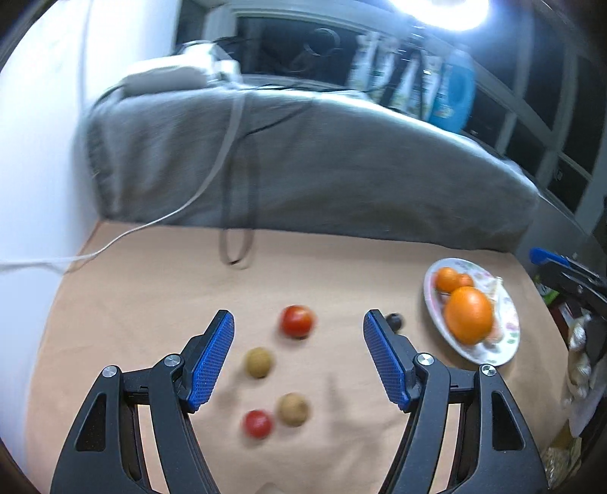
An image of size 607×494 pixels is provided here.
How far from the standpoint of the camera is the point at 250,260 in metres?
0.281

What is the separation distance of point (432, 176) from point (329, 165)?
15.1cm

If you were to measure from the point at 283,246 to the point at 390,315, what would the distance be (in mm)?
161

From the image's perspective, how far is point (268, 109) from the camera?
0.218 meters

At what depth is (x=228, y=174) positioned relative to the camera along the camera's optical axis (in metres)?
0.270

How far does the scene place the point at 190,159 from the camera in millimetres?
247

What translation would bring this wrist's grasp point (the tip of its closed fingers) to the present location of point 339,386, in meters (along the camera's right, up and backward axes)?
(0.037, -0.087, -0.055)

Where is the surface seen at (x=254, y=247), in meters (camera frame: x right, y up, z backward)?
(-0.059, 0.006, -0.300)

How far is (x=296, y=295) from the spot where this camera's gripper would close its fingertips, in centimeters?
12.5

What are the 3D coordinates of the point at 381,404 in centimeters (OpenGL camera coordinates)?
(7.6, -14.1, -17.4)

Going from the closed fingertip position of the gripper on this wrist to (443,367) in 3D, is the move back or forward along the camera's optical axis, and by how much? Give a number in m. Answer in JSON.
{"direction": "back", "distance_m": 0.064}

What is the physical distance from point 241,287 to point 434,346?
236 millimetres

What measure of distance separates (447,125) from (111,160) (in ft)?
2.525

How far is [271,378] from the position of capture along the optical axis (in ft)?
0.606

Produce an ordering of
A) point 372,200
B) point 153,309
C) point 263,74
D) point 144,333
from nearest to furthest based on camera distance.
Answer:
point 144,333, point 153,309, point 372,200, point 263,74

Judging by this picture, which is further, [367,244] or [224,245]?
[367,244]

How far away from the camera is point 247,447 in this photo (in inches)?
5.25

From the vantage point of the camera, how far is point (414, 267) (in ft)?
1.051

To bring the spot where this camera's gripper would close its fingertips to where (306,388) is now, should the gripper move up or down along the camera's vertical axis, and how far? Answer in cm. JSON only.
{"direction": "down", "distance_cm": 8.6}

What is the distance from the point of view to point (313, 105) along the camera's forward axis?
0.718 ft

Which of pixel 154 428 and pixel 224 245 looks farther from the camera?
pixel 224 245

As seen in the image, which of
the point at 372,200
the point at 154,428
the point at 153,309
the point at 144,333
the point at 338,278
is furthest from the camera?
the point at 372,200

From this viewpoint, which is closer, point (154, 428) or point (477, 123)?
point (154, 428)

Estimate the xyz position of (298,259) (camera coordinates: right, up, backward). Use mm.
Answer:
(-1, -9, -296)

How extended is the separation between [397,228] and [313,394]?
272mm

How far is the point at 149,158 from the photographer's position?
23.3cm

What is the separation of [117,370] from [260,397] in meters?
0.140
